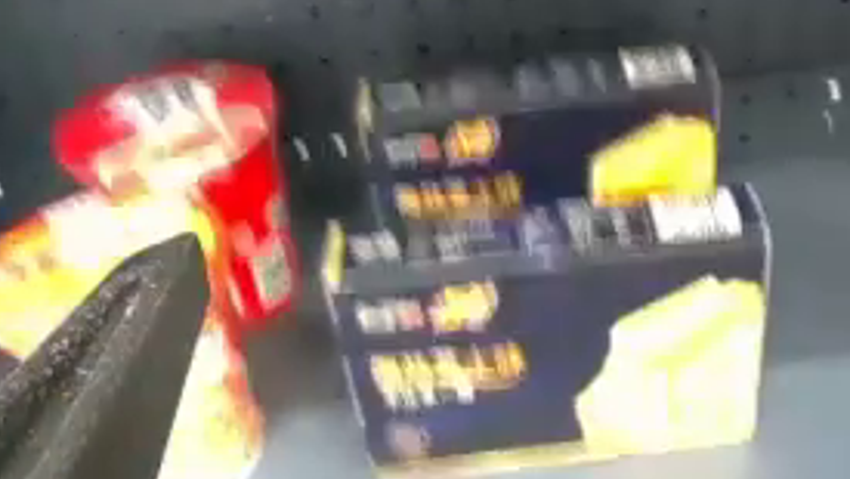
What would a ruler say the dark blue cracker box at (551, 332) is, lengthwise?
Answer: Around 15.4 centimeters.
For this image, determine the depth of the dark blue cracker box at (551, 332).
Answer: Around 36.6 centimeters.
